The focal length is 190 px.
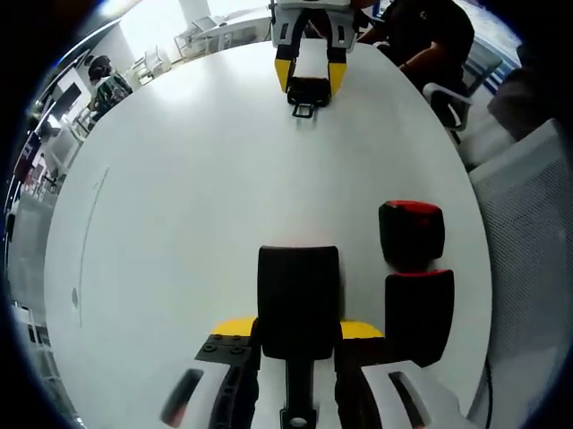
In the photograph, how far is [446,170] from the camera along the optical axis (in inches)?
6.34

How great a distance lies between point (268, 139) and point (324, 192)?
0.276ft

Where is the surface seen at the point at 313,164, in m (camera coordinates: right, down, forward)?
(0.017, -0.059, 0.167)

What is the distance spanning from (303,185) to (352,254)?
7.0 cm

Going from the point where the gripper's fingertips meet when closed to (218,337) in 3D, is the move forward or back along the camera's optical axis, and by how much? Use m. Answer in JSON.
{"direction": "back", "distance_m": 0.042}

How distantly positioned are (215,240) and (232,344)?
0.321ft

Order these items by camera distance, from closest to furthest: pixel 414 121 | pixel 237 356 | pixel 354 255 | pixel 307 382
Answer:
pixel 237 356
pixel 307 382
pixel 354 255
pixel 414 121

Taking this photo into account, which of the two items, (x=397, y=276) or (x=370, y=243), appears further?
(x=370, y=243)

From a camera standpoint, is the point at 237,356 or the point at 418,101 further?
the point at 418,101

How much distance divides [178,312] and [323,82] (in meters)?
0.285

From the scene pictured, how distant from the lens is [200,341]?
0.123 meters

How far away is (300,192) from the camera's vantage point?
0.159 meters

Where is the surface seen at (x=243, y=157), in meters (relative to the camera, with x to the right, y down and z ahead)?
(-0.051, -0.070, 0.175)

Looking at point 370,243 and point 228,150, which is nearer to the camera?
point 370,243

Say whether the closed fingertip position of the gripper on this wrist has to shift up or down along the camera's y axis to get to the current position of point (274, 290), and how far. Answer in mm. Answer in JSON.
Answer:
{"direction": "up", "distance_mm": 22}

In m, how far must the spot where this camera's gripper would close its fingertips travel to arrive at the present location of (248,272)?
0.053

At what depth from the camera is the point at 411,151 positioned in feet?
0.556

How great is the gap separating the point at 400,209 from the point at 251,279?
12.1cm

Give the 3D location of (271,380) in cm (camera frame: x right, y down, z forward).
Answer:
(-1.8, 11.8, 11.2)

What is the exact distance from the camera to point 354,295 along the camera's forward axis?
13.0 cm

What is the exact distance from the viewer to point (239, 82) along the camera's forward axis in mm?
230

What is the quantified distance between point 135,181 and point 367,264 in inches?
11.28

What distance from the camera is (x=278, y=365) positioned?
0.116 metres

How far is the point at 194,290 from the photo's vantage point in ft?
0.449

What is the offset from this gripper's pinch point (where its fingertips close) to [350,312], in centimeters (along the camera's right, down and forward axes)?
(3.7, 0.4, 1.1)

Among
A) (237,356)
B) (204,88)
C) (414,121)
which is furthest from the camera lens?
(204,88)

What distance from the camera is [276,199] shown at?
0.158m
